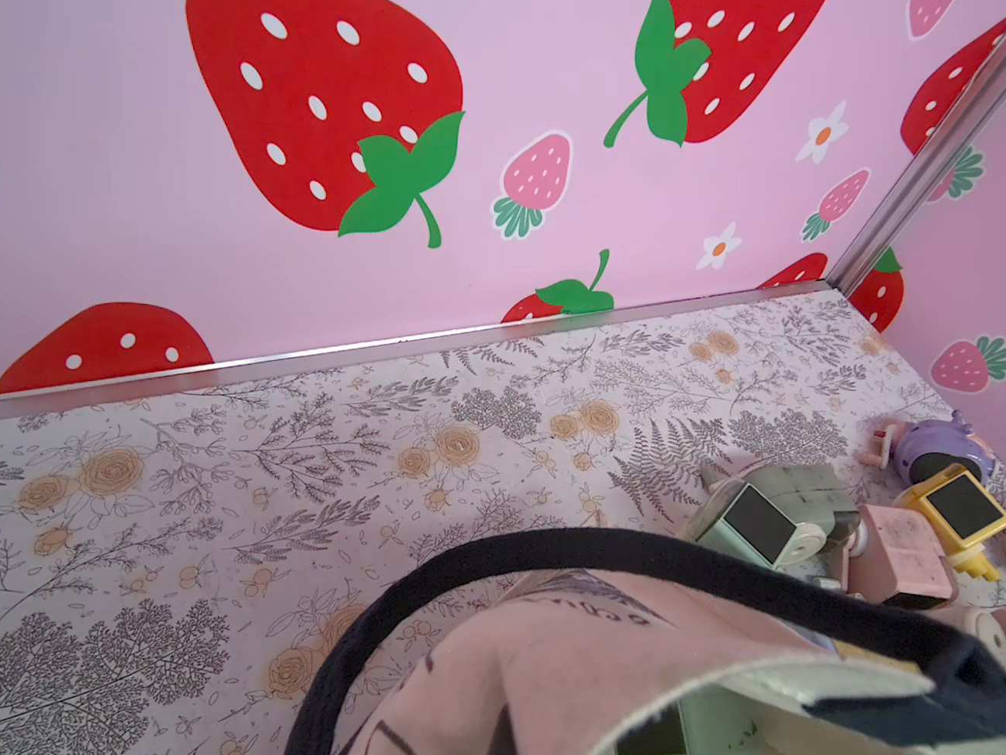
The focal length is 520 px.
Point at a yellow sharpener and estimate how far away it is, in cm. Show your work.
Position in the image: (953, 501)
Endpoints: (942, 544), (992, 498)
Size in the image = √((992 − 942)² + (544 − 498)²) = 68 px
True size ≈ 5.5 cm
Depth = focal length × true size ÷ size in the image = 520 × 5.5 ÷ 68 = 42.1 cm
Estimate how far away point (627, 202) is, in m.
0.51
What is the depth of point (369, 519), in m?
0.40
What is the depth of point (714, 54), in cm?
43.1
